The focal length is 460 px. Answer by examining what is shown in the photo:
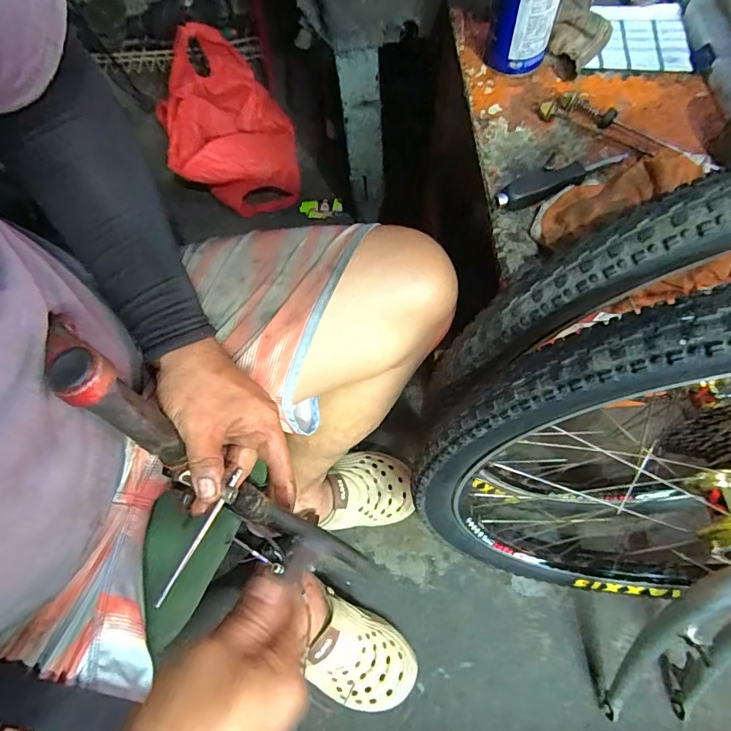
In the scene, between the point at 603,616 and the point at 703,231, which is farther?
the point at 603,616

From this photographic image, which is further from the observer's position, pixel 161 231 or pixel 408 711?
pixel 408 711

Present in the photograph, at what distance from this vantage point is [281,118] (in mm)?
1073

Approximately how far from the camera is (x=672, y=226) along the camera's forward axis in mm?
311

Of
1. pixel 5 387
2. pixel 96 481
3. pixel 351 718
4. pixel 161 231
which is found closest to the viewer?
pixel 5 387

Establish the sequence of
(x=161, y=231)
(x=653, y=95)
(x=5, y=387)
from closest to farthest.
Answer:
1. (x=5, y=387)
2. (x=161, y=231)
3. (x=653, y=95)

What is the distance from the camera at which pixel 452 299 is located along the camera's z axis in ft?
1.53

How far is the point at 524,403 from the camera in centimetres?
34.4

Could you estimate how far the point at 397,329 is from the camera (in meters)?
0.44

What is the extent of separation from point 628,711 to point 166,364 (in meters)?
0.83

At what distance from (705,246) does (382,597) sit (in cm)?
67.9

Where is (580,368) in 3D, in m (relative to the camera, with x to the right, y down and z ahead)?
(0.148, 0.002, 0.319)

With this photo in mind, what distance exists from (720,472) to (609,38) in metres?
0.50

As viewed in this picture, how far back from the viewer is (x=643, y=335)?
0.29 metres

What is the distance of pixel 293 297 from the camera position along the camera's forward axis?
0.42 m

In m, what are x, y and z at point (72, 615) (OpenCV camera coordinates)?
(-0.238, 0.204, 0.375)

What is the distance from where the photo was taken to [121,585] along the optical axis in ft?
1.36

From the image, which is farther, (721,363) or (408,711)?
(408,711)

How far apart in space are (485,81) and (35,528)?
1.918ft

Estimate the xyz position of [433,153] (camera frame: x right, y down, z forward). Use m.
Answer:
(0.115, -0.357, 0.775)

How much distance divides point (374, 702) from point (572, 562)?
1.172ft

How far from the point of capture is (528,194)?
0.43m

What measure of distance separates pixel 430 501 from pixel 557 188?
0.35 metres
